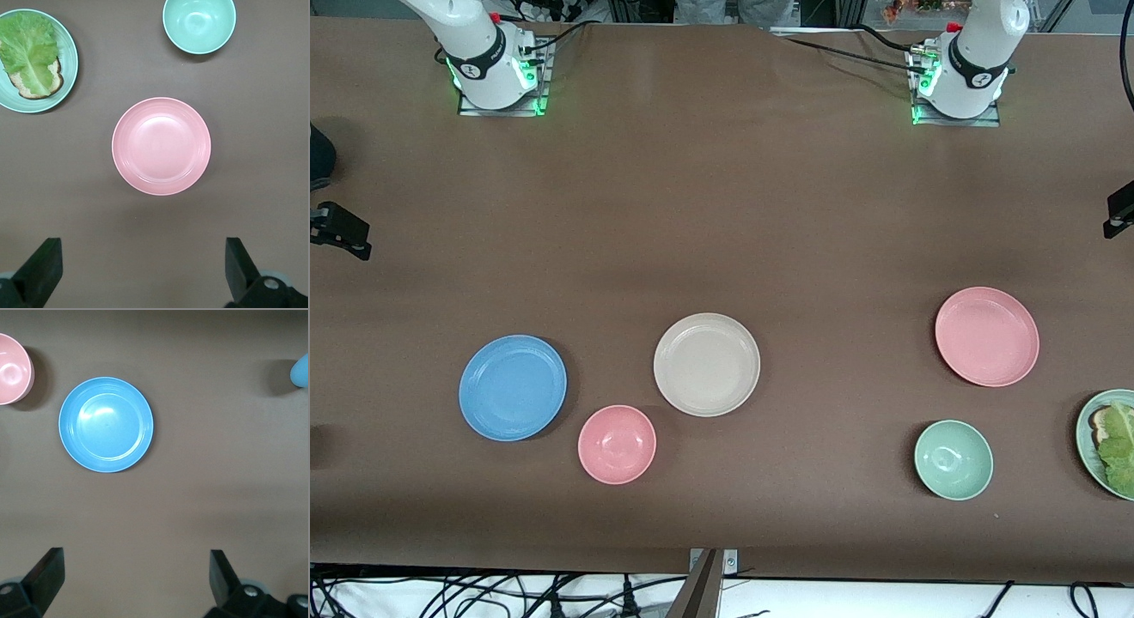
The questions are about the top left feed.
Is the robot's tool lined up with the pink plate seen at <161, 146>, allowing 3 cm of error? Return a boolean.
true
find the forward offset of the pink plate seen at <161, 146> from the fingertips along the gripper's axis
The pink plate seen at <161, 146> is 414 mm ahead.
